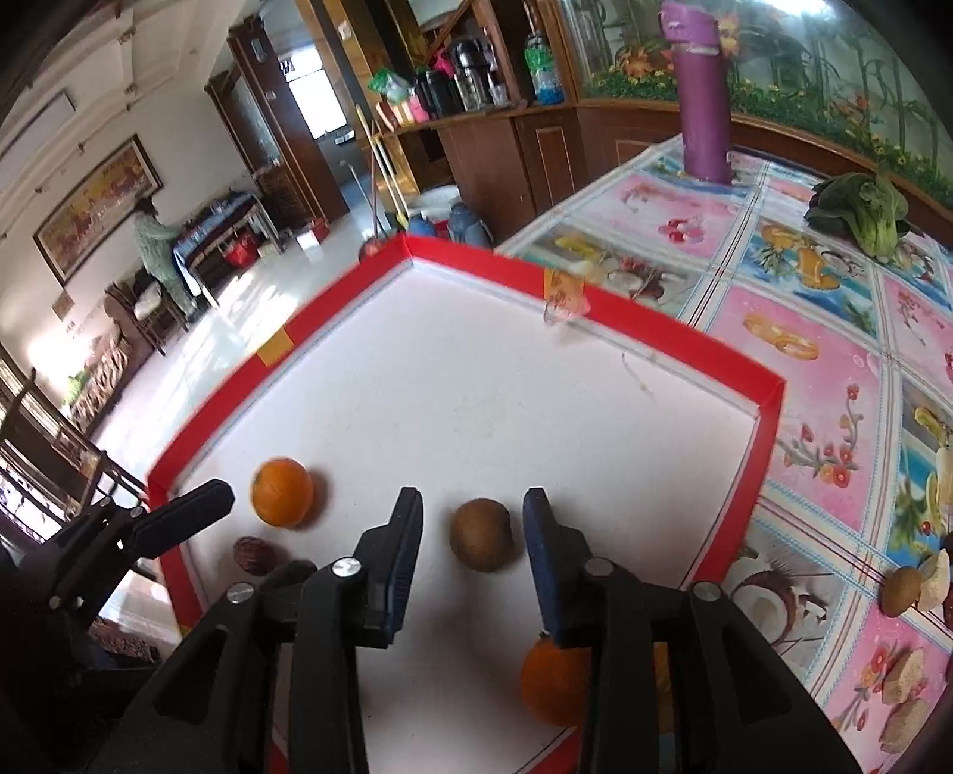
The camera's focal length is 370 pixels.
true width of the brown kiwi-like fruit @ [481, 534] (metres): 0.022
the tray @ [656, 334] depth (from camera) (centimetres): 15.5
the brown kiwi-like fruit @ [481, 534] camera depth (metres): 0.112
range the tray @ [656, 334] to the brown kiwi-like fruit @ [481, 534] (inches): 4.7
